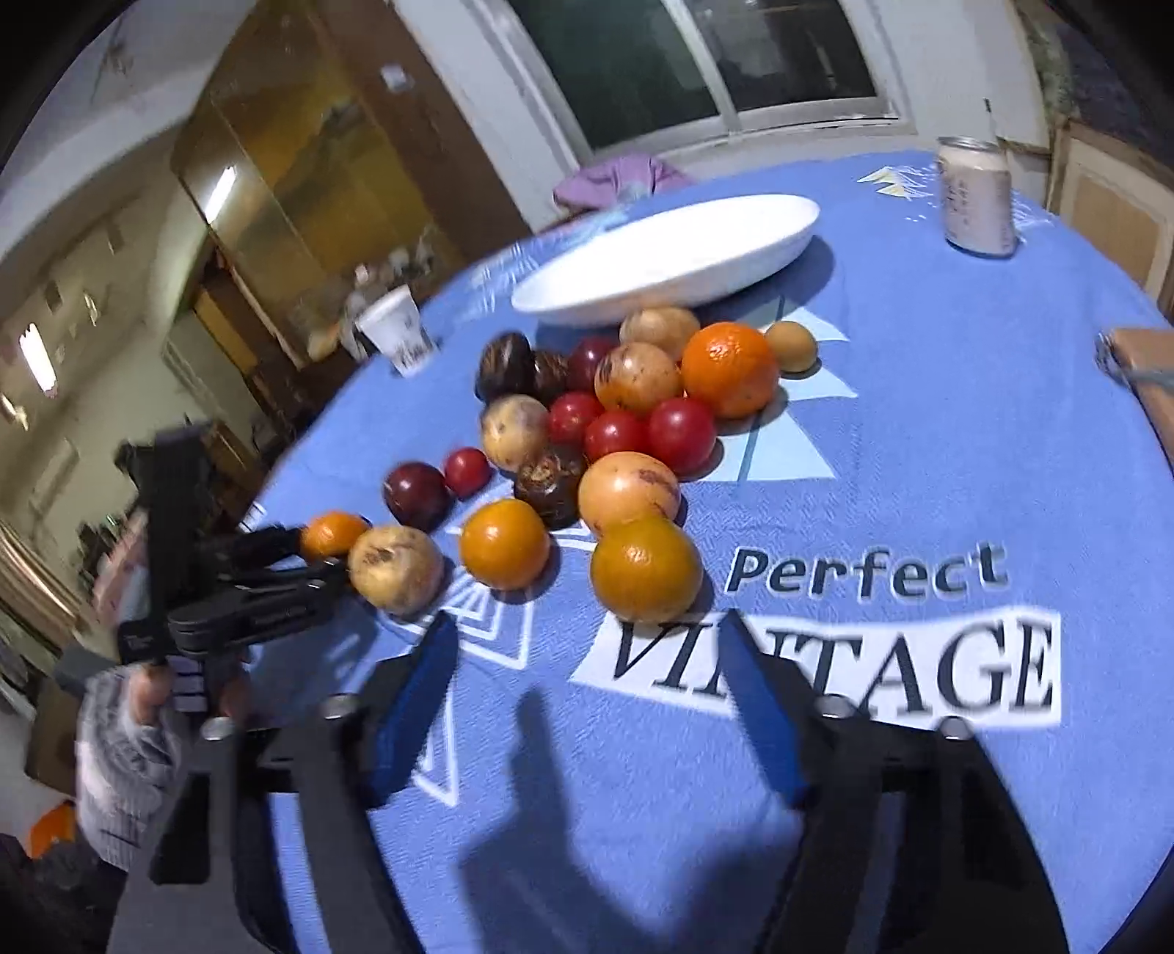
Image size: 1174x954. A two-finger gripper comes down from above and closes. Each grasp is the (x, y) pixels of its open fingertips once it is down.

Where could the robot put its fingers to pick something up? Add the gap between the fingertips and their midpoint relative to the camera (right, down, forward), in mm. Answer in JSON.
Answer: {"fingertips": [[583, 630], [726, 545]], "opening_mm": 59, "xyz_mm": [23, 30, 155]}

